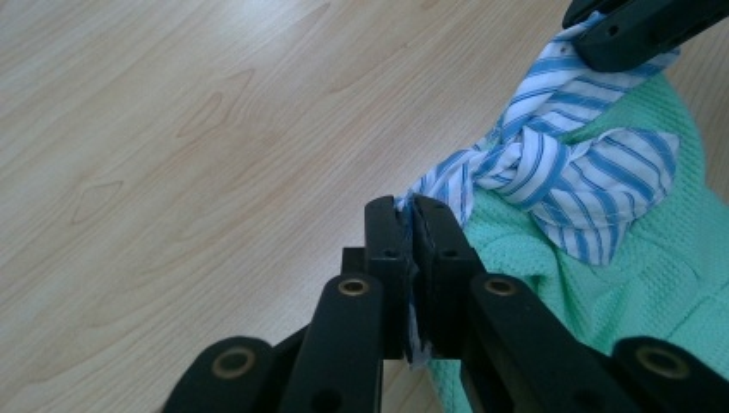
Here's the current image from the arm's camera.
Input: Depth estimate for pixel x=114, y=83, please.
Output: 22.6 cm
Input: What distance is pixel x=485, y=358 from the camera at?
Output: 6.8 cm
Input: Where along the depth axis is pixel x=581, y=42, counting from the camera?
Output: 12.1 cm
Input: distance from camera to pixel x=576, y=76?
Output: 13.3 cm
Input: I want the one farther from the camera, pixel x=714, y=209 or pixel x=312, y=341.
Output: pixel x=714, y=209
